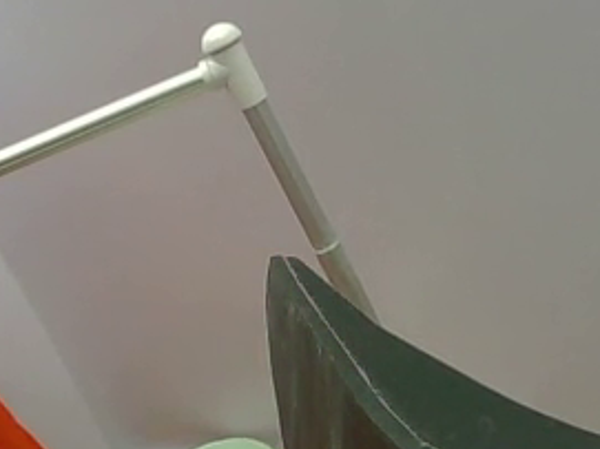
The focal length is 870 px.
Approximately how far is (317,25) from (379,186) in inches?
6.84

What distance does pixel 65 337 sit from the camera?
3.934 feet

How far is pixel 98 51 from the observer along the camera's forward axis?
36.30 inches

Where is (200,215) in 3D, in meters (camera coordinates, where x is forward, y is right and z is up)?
(0.998, -0.116, 0.011)

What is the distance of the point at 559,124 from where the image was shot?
31.03 inches

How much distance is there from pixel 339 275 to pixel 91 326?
1.850 feet

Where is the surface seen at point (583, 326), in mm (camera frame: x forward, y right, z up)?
(881, 262, -94)

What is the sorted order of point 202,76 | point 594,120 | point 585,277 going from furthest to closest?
point 585,277
point 594,120
point 202,76

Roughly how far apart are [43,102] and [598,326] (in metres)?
0.634

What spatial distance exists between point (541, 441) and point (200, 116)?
34.34 inches

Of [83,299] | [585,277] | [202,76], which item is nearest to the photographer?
[202,76]

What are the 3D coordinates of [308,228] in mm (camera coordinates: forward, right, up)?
(694, 5, -3)

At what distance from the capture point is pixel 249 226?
981 millimetres

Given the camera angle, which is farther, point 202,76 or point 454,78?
point 454,78

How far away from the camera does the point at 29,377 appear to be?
3.816 ft

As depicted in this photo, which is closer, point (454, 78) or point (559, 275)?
point (454, 78)

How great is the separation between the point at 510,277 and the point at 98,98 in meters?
0.470

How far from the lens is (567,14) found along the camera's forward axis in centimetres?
73.6

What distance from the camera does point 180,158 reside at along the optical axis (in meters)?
0.967

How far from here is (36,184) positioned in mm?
1071

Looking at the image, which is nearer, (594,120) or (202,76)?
(202,76)

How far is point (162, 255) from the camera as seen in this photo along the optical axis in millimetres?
1051

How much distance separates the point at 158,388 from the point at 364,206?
0.442 meters
